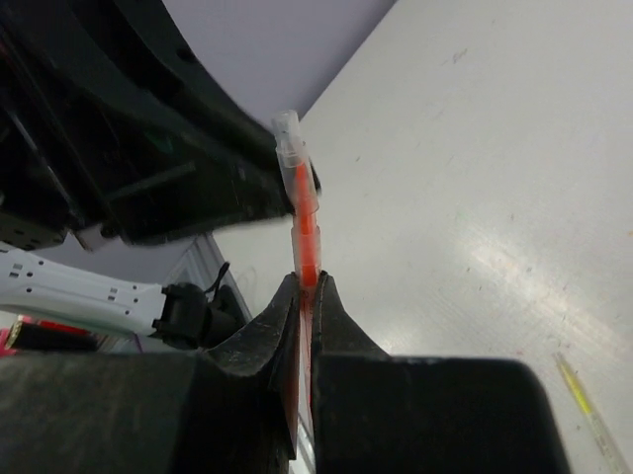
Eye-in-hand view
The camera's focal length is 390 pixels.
Q1. depth of the spot at pixel (x=256, y=313)
Measure in millimeters.
A1. 642 millimeters

Q2. Please tell me whether the spot at pixel (x=233, y=29) or the spot at pixel (x=450, y=131) is farther from the camera.
A2. the spot at pixel (x=233, y=29)

Q3. Nearer to camera: the spot at pixel (x=325, y=305), or the spot at pixel (x=87, y=120)?
A3. the spot at pixel (x=325, y=305)

Q4. What's the depth to the spot at pixel (x=457, y=29)? Measure in millimeters.
A4. 617 millimeters

Q5. Compute the depth of the spot at pixel (x=127, y=439) in camera coordinates. Measure in millimeters.
A5. 30 millimeters

